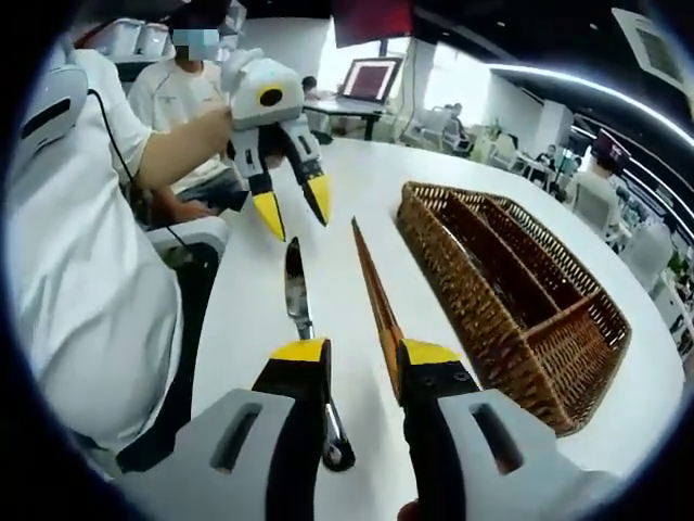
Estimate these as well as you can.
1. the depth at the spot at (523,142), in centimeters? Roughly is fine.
Its depth is about 342 cm.
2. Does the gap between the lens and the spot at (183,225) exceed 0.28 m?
yes
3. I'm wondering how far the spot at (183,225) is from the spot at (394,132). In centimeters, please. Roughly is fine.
approx 219 cm
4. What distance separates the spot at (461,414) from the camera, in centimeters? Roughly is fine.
5 cm, roughly.
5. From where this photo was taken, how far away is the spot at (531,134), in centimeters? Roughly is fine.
About 333 cm from the camera.
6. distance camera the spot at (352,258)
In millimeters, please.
It's 249 mm away.
